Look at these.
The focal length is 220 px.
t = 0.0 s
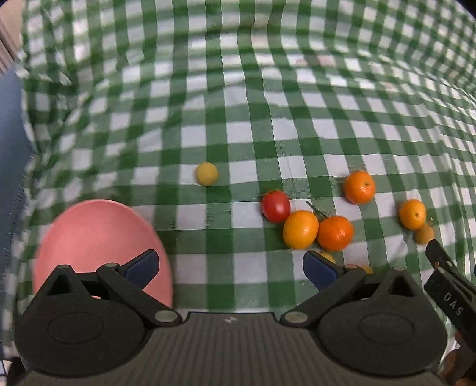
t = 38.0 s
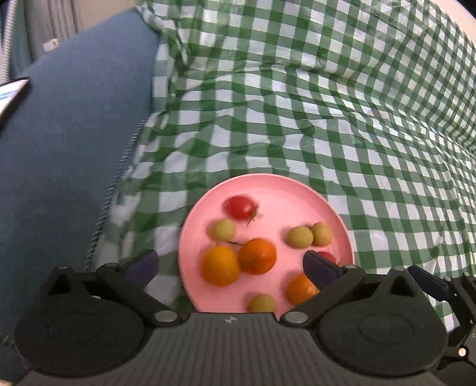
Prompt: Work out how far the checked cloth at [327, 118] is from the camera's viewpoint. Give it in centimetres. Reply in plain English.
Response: Estimated at 40.7 centimetres.

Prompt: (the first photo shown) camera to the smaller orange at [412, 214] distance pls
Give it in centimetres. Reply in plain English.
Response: That's 20.3 centimetres.

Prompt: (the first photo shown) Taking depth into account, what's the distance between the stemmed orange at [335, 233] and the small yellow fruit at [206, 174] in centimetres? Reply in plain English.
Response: Close to 15.6 centimetres.

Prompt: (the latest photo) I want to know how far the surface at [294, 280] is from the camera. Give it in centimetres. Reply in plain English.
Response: 21.7 centimetres or so.

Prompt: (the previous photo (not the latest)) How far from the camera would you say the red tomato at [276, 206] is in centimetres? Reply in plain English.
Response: It's 22.7 centimetres away.

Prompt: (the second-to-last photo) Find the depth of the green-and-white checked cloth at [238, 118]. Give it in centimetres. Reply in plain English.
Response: 29.6 centimetres from the camera.

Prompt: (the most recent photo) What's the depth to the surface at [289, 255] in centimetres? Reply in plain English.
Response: About 24.6 centimetres from the camera.

